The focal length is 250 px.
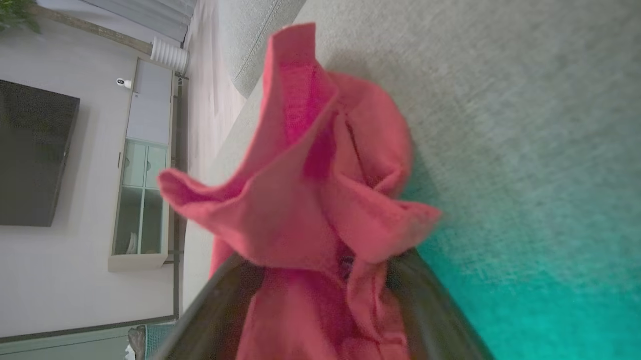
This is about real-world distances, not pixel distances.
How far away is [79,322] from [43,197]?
3.091 ft

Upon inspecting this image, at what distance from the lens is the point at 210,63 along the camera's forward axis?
1976 mm

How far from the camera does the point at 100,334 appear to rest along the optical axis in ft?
5.51

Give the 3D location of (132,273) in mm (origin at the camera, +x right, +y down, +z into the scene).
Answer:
(-1489, 581, 1908)

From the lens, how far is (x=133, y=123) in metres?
2.10

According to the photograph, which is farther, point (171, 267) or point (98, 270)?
point (171, 267)

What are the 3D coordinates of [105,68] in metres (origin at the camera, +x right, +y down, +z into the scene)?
(-2.215, -1.358, 2.437)

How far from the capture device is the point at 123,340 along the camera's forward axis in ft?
5.73

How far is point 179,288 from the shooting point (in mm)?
2057

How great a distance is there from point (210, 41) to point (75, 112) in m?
1.34

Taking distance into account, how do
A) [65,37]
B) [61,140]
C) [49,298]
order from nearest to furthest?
[49,298], [61,140], [65,37]

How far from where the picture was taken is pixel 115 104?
236.0cm

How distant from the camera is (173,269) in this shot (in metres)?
2.09

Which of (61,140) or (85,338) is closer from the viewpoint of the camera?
(85,338)

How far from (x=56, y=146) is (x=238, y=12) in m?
2.50

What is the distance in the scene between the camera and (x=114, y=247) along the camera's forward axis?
1.70 metres

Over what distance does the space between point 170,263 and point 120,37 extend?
253.1 cm

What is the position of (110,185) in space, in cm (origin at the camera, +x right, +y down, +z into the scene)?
(-179.7, -12.0, 205.6)

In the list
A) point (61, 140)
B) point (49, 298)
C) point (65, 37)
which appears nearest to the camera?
point (49, 298)

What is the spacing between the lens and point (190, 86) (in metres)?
2.58

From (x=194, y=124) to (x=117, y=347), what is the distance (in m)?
1.84

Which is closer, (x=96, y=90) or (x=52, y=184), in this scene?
(x=52, y=184)

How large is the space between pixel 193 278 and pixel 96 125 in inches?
107.99
